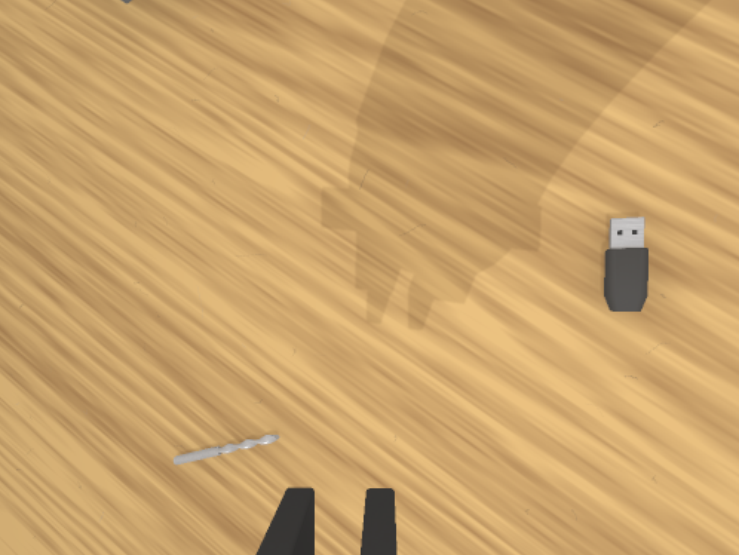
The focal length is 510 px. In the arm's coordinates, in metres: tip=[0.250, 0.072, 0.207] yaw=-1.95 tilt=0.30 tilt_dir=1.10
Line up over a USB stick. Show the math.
USB stick: at (626, 266)
Going straight down, the gripper lands at: (436, 412)
Offset right in the picture ≈ 0.075 m
Offset up in the picture ≈ 0.065 m
Picture right, in the arm's axes = (cos(yaw), sin(yaw)) = (cos(-1.95), sin(-1.95)) = (-0.370, -0.929)
Picture up, in the arm's axes = (-sin(yaw), cos(yaw)) = (0.929, -0.370)
Move = offset right · picture right + offset up · picture up = 0.075 · (-0.370, -0.929) + 0.065 · (0.929, -0.370) = (0.033, -0.094) m
New position = tip + move = (0.250, 0.072) + (0.033, -0.094) = (0.283, -0.022) m
Distance to move = √(0.033² + (-0.094)²) = 0.100 m
Already lined up (within 0.02 m)? 0.100 ≥ 0.02, so no
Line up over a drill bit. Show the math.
Drill bit: at (224, 448)
Going straight down, the gripper lands at: (436, 412)
Offset right in the picture ≈ -0.111 m
Offset up in the picture ≈ -0.028 m
Picture right, in the arm's axes = (cos(yaw), sin(yaw)) = (cos(-1.95), sin(-1.95)) = (-0.370, -0.929)
Picture up, in the arm's axes = (-sin(yaw), cos(yaw)) = (0.929, -0.370)
Move = offset right · picture right + offset up · picture up = -0.111 · (-0.370, -0.929) + (-0.028) · (0.929, -0.370) = (0.015, 0.113) m
New position = tip + move = (0.250, 0.072) + (0.015, 0.113) = (0.265, 0.185) m
Distance to move = √(0.015² + 0.113²) = 0.114 m
Already lined up (within 0.02 m)? 0.114 ≥ 0.02, so no
